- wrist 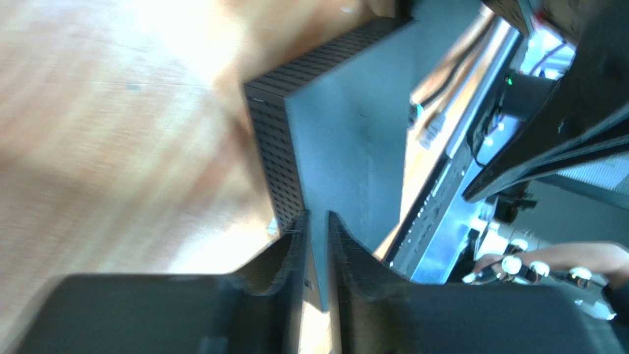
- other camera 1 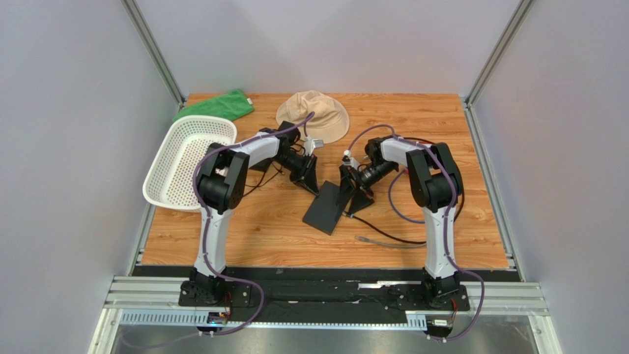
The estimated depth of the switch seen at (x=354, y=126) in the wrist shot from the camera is 15.3 centimeters.
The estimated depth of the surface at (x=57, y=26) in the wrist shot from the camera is 7.6 centimeters.
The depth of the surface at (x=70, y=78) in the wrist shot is 8.2 centimeters.
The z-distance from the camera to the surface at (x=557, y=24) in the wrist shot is 15.3 centimeters.
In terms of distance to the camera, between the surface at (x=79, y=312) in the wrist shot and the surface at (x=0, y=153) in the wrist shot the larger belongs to the surface at (x=0, y=153) in the wrist shot.
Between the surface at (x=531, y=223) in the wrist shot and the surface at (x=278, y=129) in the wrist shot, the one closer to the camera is the surface at (x=278, y=129) in the wrist shot.
